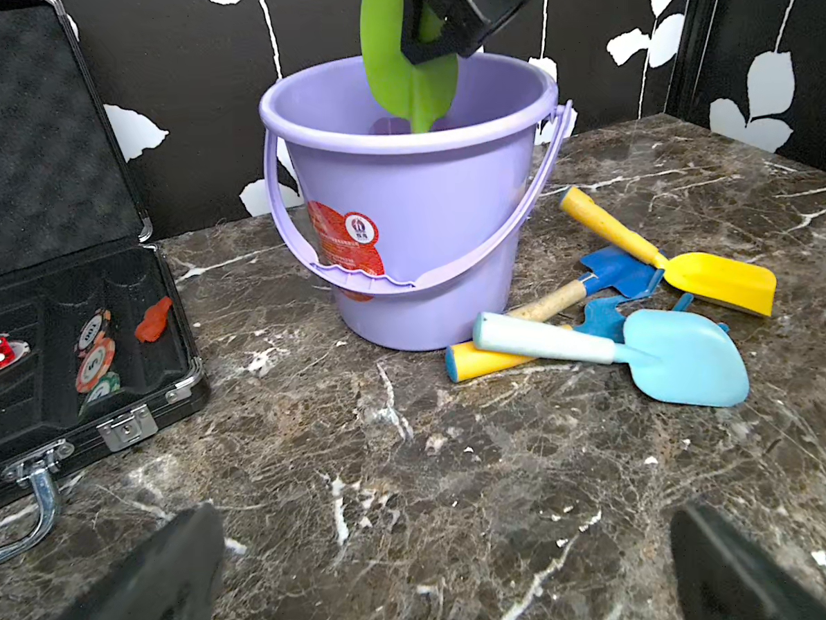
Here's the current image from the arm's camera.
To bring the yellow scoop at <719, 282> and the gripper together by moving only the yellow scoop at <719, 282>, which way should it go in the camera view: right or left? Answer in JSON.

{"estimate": "left"}

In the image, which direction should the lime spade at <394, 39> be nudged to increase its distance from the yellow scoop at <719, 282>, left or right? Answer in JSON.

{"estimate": "left"}

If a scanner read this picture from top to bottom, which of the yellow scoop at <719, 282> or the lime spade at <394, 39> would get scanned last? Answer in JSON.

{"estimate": "the yellow scoop"}

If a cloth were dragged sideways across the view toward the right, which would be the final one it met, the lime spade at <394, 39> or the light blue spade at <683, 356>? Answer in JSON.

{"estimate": "the light blue spade"}

